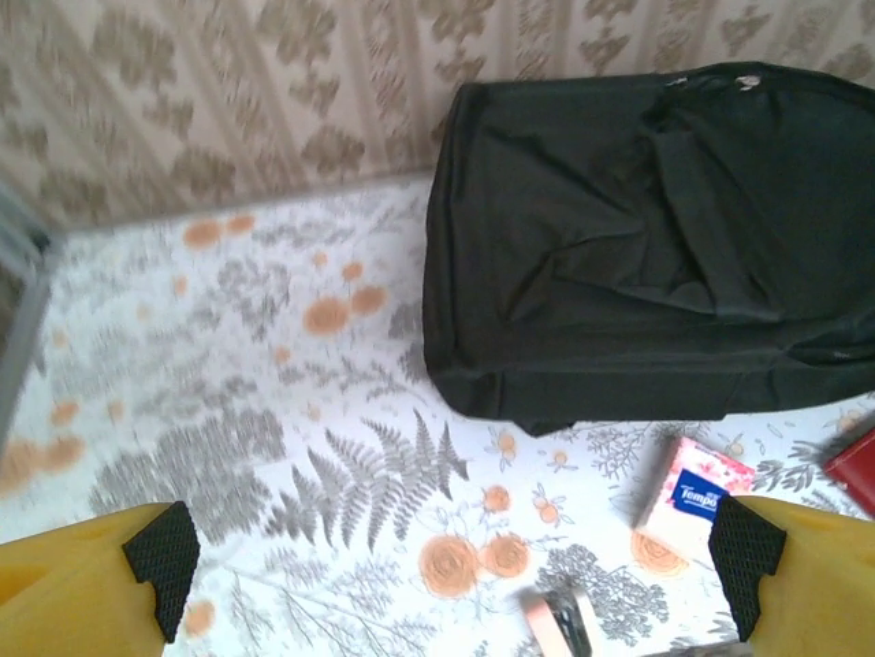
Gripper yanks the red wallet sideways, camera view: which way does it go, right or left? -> Left
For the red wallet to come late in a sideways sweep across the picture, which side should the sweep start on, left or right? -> Left
